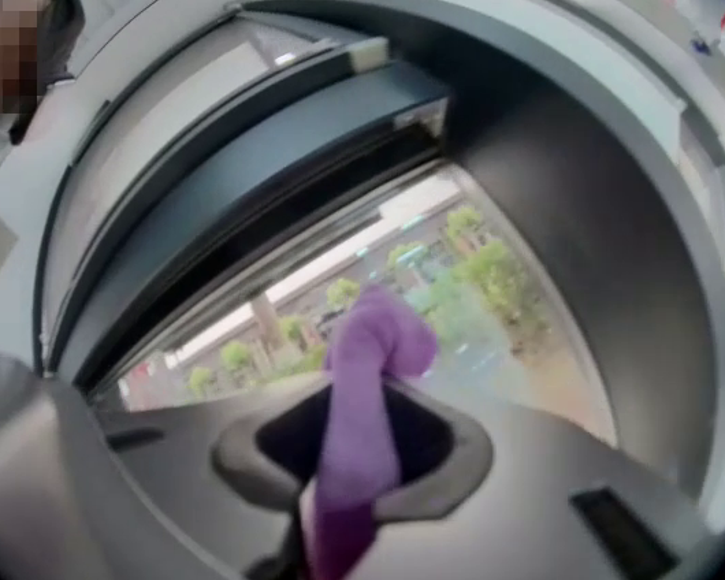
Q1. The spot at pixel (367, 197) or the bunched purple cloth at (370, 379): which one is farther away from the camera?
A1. That's the spot at pixel (367, 197).

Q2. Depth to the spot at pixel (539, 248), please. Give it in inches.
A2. Somewhere near 5.3 inches.

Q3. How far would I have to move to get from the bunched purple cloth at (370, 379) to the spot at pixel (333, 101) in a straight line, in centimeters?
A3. About 16.9 centimeters.

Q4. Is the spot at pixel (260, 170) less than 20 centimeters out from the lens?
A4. Yes

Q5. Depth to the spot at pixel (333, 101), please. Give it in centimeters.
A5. The depth is 10.4 centimeters.

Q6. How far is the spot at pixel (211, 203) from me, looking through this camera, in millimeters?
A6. 104 millimeters.

